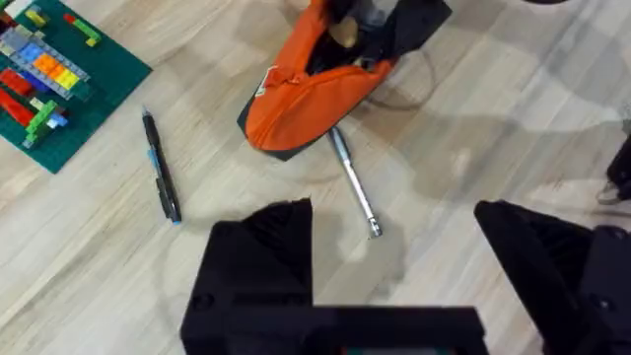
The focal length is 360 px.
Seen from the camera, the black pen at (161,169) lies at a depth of 40.4 cm.
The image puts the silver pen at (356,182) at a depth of 42.9 cm.
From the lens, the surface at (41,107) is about 37.4 cm away.
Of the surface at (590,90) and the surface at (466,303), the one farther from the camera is the surface at (590,90).
